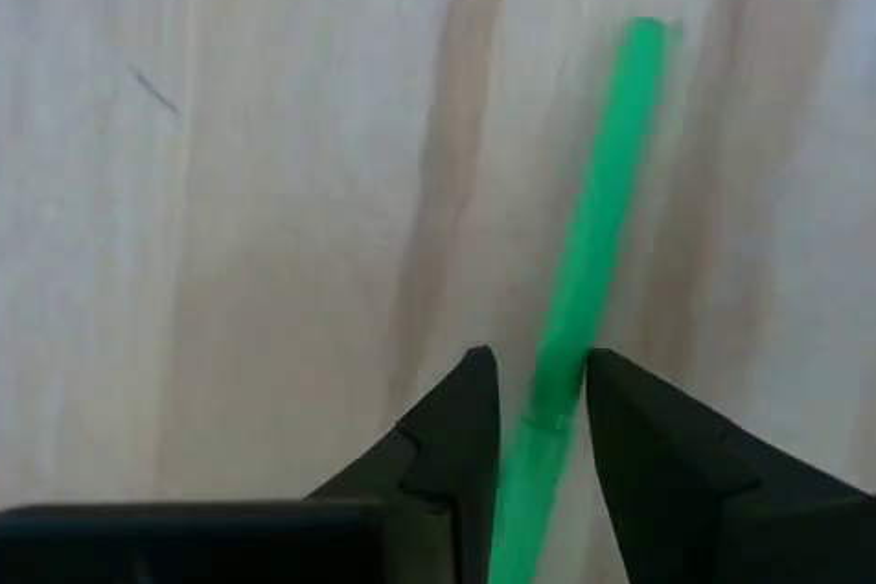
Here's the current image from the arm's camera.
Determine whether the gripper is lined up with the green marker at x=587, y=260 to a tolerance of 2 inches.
yes
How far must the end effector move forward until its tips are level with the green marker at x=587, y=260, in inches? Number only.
0.3
